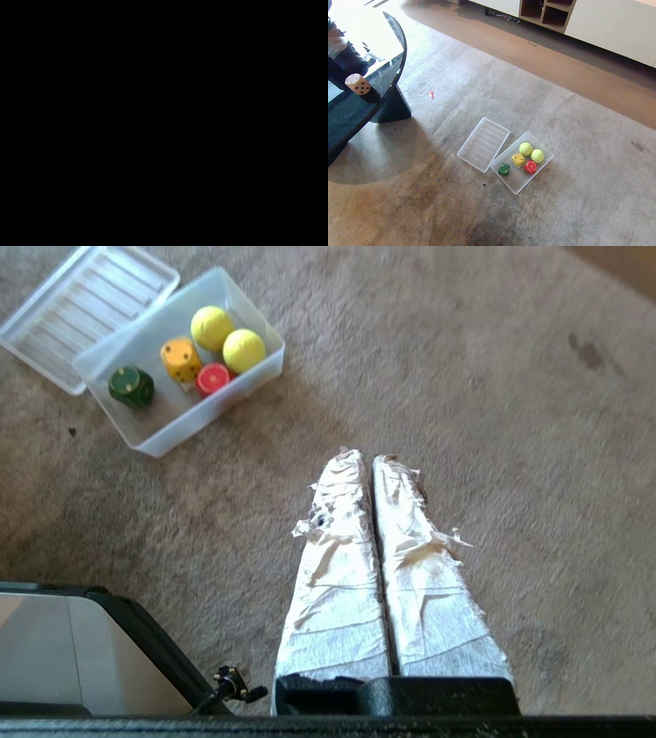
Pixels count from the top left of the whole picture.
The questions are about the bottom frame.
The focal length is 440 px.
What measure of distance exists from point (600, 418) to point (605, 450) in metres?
0.06

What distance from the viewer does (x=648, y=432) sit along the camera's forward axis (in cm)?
70.7

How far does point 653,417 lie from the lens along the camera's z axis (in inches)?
28.08

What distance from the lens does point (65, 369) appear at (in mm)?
719

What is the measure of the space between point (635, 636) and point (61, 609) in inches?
29.17

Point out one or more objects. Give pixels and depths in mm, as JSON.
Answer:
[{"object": "box", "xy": [163, 441], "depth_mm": 643}]

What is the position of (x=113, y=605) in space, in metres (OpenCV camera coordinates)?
(-0.196, 0.105, 0.397)

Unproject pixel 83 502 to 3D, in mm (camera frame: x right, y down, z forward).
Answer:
(-377, 17, 671)

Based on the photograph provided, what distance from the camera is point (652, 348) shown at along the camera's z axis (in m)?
0.74

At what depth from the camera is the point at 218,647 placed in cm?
62.2

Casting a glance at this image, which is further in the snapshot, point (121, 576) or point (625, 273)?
point (625, 273)

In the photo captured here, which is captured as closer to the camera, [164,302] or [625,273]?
[164,302]

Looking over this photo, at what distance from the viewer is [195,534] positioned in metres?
0.66

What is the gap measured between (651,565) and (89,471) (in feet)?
2.88

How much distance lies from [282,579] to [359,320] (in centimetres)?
44.8

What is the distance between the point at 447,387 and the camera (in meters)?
0.72

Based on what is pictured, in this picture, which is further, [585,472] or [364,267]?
[364,267]

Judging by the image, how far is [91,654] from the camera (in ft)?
1.25
